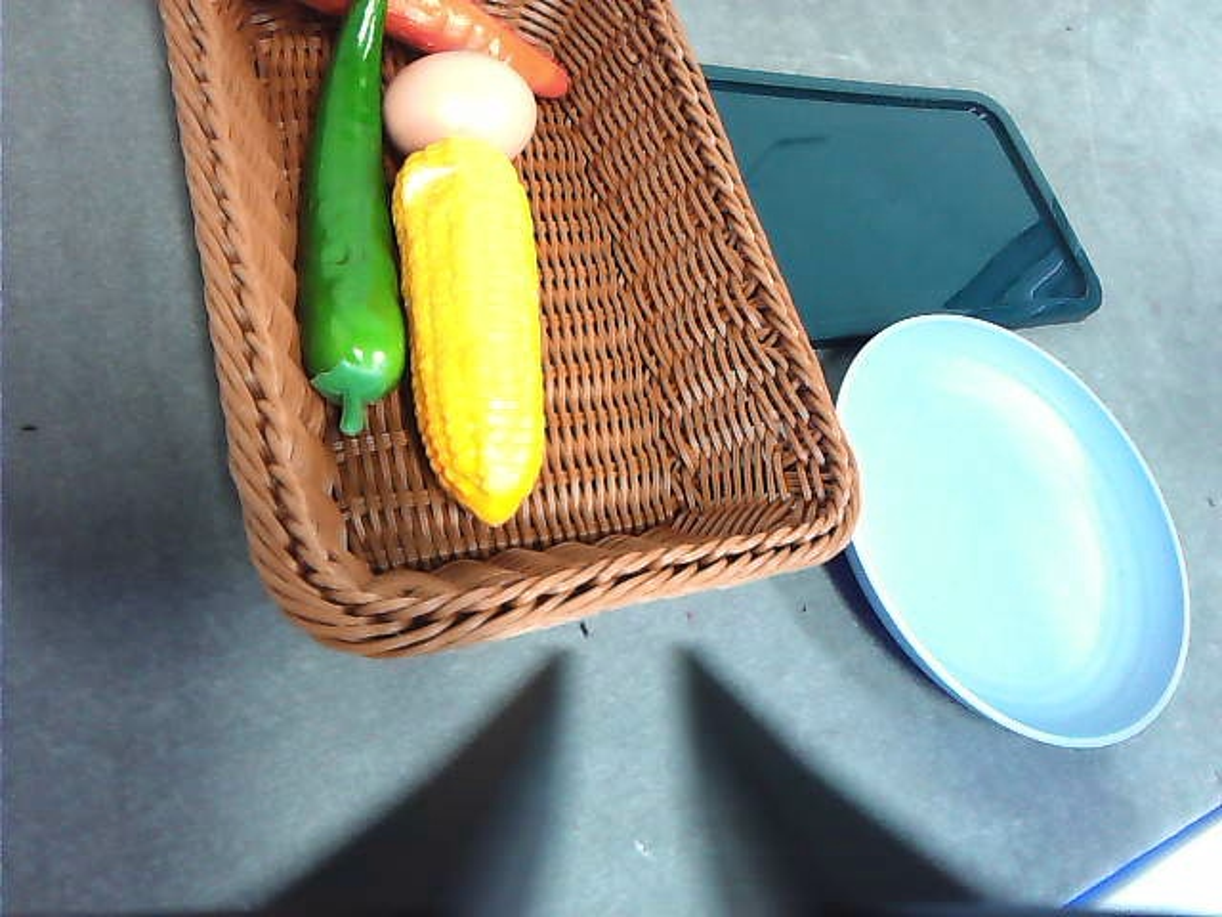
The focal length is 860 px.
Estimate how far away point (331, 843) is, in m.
0.25
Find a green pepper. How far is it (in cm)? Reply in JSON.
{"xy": [354, 339], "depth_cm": 26.7}
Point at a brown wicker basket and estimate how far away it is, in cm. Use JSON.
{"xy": [697, 472], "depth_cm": 33.7}
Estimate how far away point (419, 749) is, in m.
0.27
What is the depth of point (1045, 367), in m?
0.44
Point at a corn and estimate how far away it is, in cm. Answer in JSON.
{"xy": [464, 228], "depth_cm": 29.2}
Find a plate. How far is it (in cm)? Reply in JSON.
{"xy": [1016, 554], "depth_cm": 40.9}
